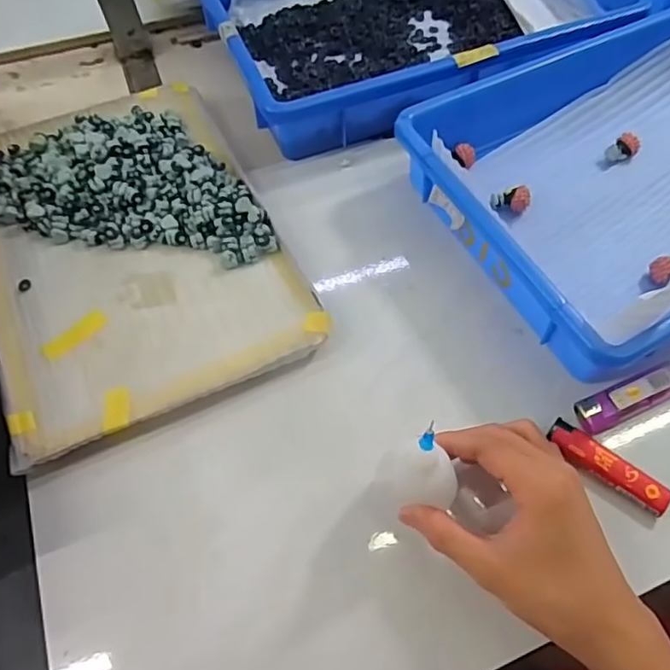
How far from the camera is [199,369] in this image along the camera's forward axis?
38.0cm

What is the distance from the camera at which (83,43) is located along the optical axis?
1.975ft

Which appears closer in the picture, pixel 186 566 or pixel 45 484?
pixel 186 566

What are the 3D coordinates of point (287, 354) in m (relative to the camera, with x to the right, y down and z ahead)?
(-0.030, 0.013, 0.380)

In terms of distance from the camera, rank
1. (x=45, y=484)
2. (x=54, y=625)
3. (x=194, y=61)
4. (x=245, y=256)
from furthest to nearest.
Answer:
(x=194, y=61)
(x=245, y=256)
(x=45, y=484)
(x=54, y=625)

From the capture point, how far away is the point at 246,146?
1.718 ft

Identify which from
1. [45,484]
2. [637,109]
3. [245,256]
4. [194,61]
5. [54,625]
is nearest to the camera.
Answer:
[54,625]

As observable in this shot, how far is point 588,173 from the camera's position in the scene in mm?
474

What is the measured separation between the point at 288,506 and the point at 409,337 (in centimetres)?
13.9

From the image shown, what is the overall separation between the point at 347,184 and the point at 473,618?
0.329 meters

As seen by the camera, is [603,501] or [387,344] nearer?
[603,501]

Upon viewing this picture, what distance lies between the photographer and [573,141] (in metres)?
0.494

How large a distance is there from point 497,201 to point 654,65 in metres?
0.227

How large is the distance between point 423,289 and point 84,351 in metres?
0.236

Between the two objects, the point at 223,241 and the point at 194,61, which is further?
the point at 194,61

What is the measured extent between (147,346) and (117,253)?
0.090 metres

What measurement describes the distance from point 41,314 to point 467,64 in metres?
0.373

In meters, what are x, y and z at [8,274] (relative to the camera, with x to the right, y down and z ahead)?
(-0.233, -0.043, 0.438)

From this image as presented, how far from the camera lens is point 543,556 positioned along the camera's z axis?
0.272 m

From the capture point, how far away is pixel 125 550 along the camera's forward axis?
1.097ft

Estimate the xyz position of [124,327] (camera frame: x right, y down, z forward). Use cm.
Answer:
(-14.3, -0.5, 40.9)

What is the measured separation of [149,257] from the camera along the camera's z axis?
44.1 cm

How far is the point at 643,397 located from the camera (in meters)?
0.360
